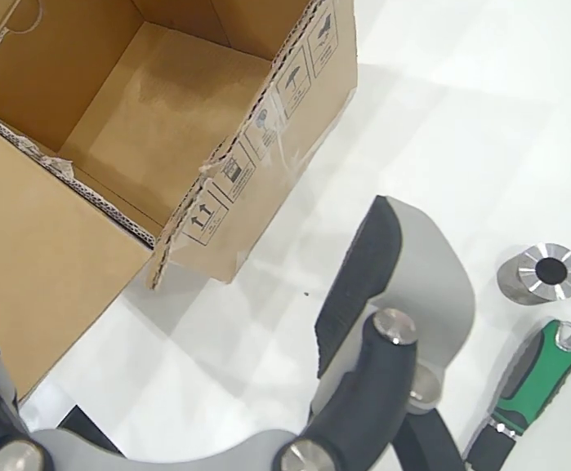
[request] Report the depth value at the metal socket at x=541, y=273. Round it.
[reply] It's roughly 12in from the lens.
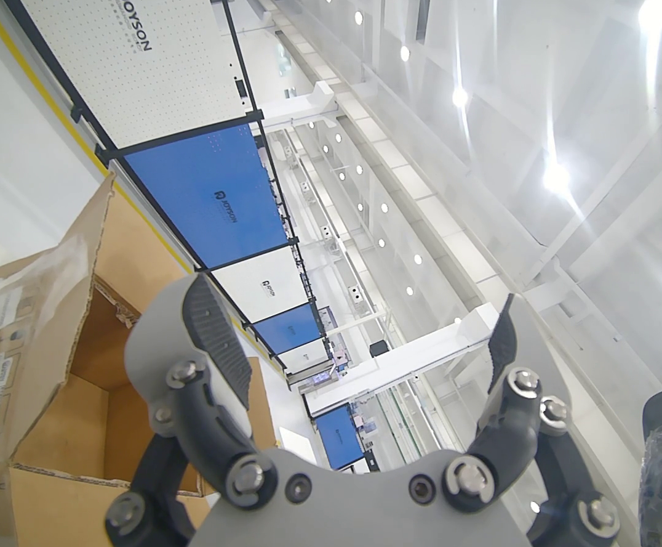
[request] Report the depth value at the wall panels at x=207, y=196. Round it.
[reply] It's roughly 108in from the lens.
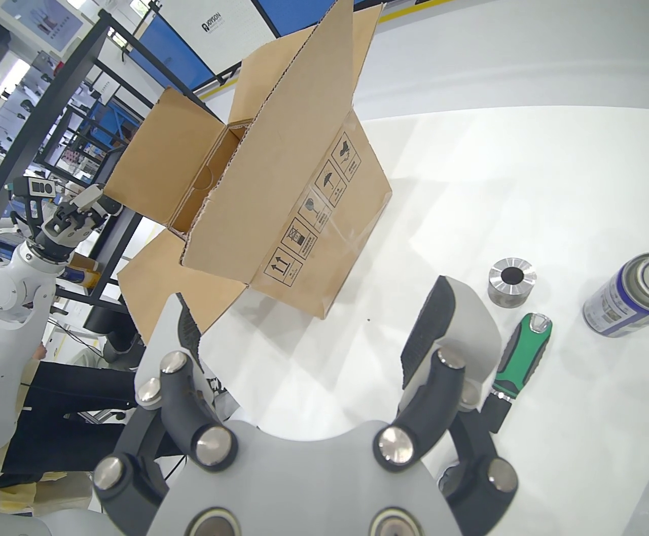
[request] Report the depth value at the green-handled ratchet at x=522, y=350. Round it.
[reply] It's roughly 9in from the lens.
